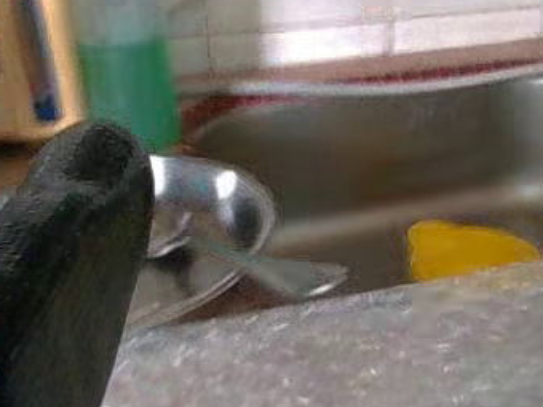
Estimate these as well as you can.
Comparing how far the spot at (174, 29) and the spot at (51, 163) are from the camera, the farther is the spot at (174, 29).
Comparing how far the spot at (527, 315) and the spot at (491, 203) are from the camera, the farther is the spot at (491, 203).
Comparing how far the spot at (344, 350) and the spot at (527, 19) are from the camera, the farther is the spot at (527, 19).
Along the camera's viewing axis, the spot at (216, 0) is 0.60 meters out.
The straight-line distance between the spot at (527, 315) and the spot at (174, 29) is 0.45 meters.
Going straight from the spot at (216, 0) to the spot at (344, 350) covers 0.44 meters.
